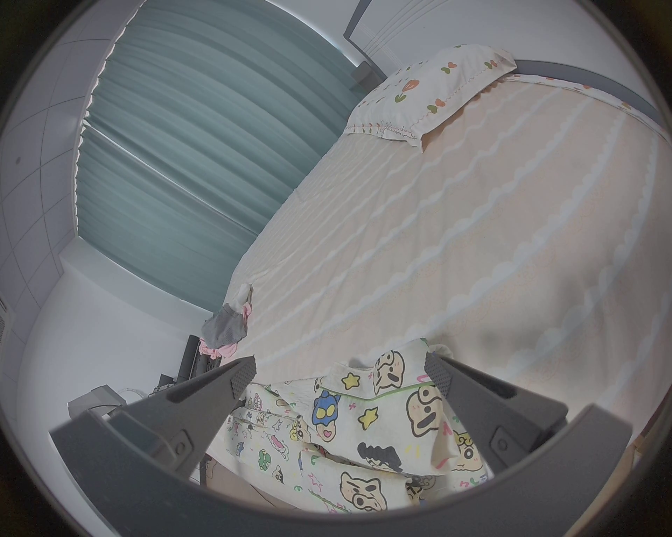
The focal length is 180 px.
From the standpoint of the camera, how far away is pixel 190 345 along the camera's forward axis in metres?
1.889

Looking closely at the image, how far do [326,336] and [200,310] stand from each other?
9.218ft

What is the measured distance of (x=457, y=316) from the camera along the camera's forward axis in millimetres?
157

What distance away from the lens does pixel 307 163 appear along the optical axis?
4.414ft

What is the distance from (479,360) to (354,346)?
155 millimetres

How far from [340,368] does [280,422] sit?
136 millimetres

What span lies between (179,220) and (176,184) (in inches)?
14.81

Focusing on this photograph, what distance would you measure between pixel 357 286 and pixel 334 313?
60 mm

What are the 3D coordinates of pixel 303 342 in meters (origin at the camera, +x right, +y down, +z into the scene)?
(-0.060, 0.137, 0.325)

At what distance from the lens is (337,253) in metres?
0.376

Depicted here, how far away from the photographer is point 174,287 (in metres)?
1.925

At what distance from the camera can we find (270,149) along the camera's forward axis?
1221 mm

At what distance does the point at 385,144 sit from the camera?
0.451 metres

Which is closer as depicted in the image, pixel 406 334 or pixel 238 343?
pixel 406 334

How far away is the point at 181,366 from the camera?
1654 millimetres

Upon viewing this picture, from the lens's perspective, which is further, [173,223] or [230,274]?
[230,274]

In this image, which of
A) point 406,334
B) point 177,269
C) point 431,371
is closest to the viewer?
point 431,371

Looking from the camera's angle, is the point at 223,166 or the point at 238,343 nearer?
the point at 238,343

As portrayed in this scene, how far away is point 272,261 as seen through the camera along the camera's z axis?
2.359 ft

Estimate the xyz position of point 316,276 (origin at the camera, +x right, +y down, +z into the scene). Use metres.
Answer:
(-0.042, 0.015, 0.397)

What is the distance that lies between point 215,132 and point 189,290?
6.378ft

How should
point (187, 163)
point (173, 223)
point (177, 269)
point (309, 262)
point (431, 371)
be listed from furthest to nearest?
point (177, 269) > point (173, 223) > point (187, 163) > point (309, 262) > point (431, 371)

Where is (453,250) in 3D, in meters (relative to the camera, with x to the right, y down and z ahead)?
(0.139, -0.022, 0.190)
